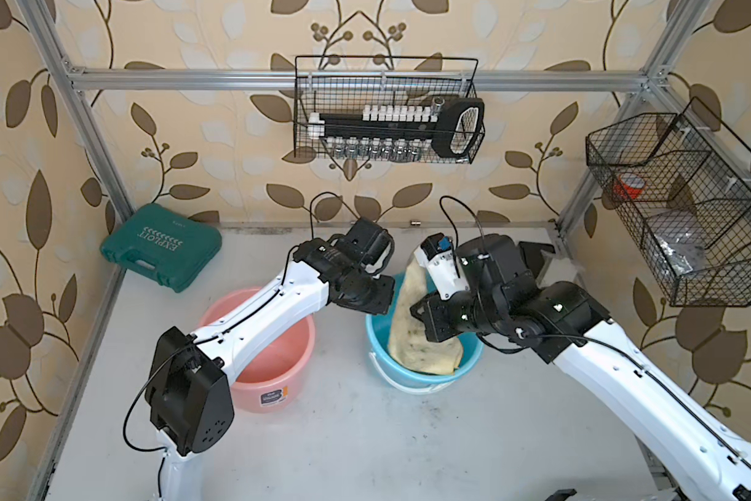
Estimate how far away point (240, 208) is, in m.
1.223
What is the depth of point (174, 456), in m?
0.545
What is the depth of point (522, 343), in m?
0.500
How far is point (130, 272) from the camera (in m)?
1.115
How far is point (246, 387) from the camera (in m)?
0.778
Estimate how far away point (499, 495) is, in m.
0.803
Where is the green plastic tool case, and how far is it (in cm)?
(173, 247), 110.9 cm
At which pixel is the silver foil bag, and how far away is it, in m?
(679, 235), 0.746 m
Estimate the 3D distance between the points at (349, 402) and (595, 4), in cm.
88.7
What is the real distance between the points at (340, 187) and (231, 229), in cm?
31.4
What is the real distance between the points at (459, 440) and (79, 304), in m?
0.860
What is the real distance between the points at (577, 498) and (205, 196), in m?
1.004
